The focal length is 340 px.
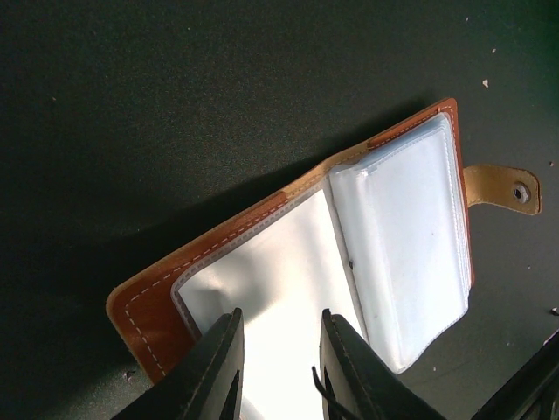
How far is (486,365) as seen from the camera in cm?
24.3

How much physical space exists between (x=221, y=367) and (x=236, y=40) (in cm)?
8.6

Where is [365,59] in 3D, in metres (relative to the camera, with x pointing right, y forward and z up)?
(0.032, 0.129, 0.058)

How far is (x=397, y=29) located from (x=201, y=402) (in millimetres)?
146

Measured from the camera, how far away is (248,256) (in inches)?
4.23

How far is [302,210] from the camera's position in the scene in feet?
0.389

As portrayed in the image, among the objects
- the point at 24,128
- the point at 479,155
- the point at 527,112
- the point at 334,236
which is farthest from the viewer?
the point at 527,112

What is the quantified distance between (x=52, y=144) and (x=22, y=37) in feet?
0.073

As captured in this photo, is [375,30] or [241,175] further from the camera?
[375,30]

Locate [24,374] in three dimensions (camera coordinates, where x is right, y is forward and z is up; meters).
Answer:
(-0.061, 0.080, -0.038)

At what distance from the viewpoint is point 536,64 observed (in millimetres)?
216

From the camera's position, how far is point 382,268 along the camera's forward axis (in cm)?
12.9

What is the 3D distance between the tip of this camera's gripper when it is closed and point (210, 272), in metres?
0.026

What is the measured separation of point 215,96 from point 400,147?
6.9cm

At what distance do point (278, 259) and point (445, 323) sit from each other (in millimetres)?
96

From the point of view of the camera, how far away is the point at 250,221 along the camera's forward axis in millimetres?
107

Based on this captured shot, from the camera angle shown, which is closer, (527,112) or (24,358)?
(24,358)

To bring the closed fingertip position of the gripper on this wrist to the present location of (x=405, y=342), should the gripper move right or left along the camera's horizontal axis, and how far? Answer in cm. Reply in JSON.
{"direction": "right", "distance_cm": 5.2}

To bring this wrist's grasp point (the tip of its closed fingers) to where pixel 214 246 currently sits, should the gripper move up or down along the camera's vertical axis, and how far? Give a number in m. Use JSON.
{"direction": "up", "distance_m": 0.023}

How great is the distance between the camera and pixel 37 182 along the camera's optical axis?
7.6 centimetres

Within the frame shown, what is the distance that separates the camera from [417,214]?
136 mm

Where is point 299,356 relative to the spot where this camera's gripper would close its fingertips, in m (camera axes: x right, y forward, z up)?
(0.006, 0.031, -0.020)

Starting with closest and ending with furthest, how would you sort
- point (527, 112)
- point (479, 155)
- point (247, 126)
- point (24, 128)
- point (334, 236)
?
point (24, 128) < point (247, 126) < point (334, 236) < point (479, 155) < point (527, 112)

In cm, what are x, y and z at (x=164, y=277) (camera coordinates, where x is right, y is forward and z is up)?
(-3.1, 9.2, -1.7)

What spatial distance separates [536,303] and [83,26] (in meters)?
0.354

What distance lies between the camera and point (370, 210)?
0.121 metres
